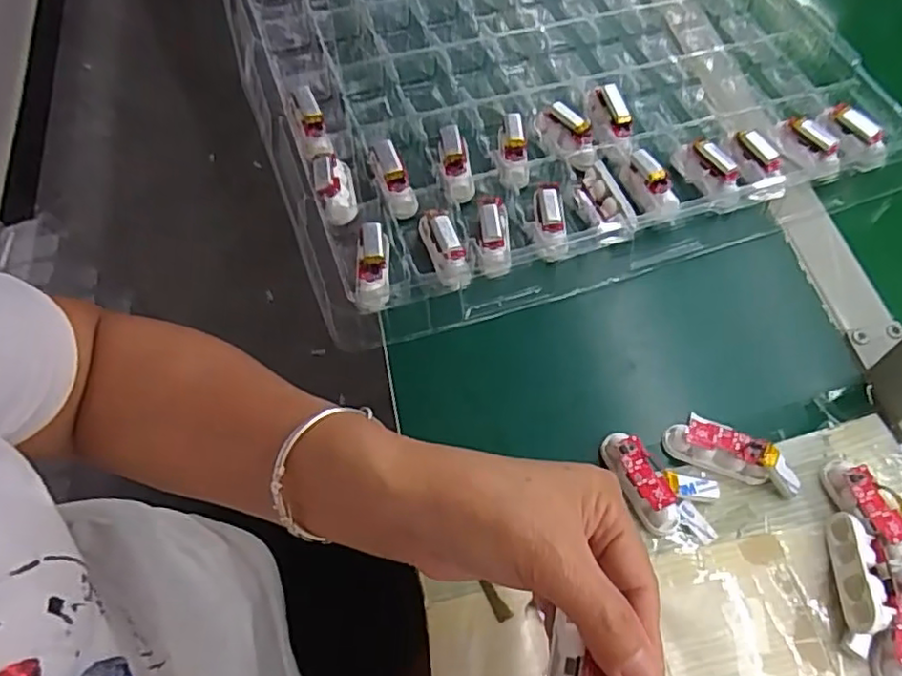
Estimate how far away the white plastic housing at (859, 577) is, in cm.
33.5
